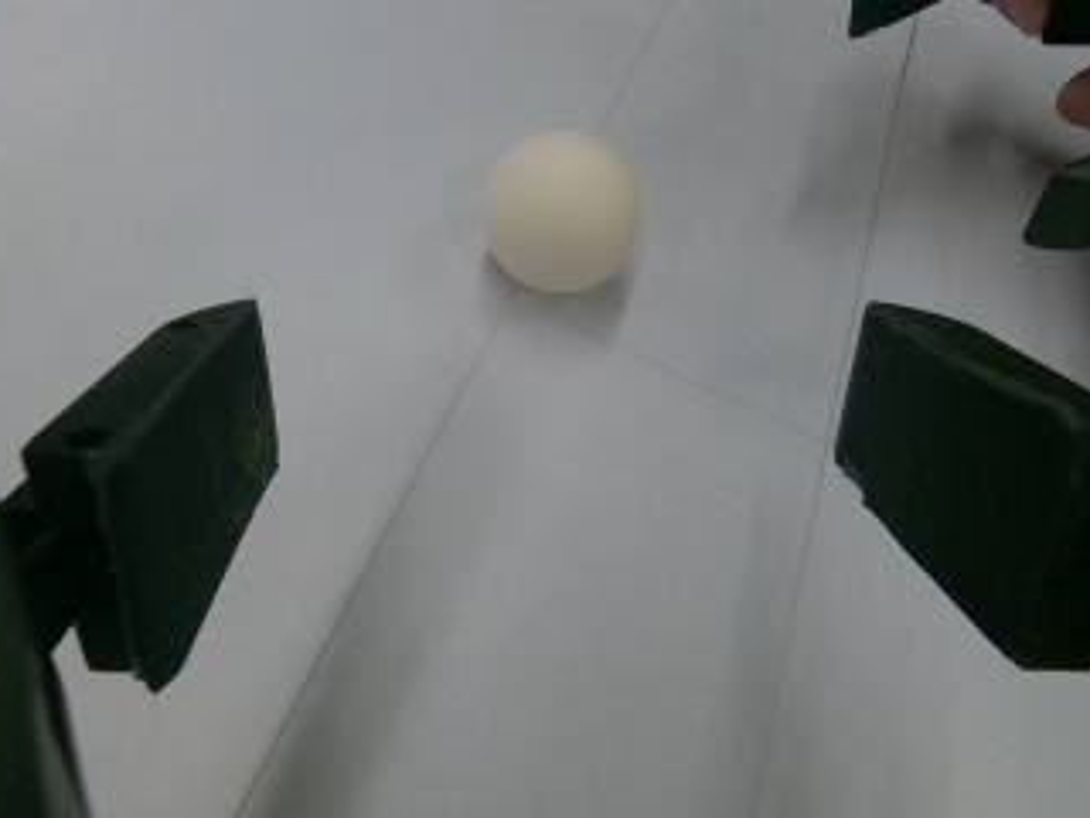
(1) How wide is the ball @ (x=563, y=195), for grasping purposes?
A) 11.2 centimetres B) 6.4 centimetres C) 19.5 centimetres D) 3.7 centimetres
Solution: D
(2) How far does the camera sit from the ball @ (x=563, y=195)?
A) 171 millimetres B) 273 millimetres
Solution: A
